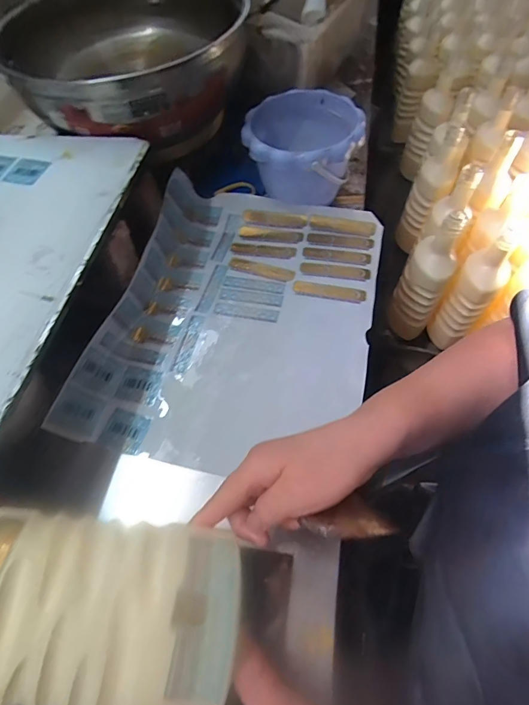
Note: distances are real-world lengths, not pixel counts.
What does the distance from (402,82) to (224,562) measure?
1.268 metres

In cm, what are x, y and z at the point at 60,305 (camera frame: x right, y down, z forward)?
(-18.8, -4.3, 36.0)

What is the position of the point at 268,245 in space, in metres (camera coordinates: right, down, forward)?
(0.006, -0.151, 0.550)

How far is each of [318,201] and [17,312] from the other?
388mm

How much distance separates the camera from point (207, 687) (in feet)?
0.742

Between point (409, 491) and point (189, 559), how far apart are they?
22.5 centimetres

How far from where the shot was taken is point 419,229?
0.805m

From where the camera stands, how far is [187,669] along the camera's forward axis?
22.6cm

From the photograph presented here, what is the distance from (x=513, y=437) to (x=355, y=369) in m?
0.206

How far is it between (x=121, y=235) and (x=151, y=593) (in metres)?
0.346

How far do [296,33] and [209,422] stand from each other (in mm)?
564

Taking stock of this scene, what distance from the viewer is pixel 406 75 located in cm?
104.5

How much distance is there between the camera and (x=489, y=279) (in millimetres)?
586

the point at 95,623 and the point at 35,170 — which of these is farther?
the point at 35,170

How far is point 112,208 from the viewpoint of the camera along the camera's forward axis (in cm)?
41.4

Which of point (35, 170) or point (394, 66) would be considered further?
point (394, 66)

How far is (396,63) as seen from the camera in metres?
1.047

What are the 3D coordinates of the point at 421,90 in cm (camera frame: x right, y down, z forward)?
(40.4, -67.4, 100.9)

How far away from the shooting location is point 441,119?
856 millimetres

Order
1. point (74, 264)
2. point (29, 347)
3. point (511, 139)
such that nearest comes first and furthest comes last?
point (29, 347)
point (74, 264)
point (511, 139)

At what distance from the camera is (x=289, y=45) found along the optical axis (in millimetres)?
575

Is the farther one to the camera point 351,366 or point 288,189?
point 288,189

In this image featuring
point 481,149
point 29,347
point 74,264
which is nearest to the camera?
point 29,347
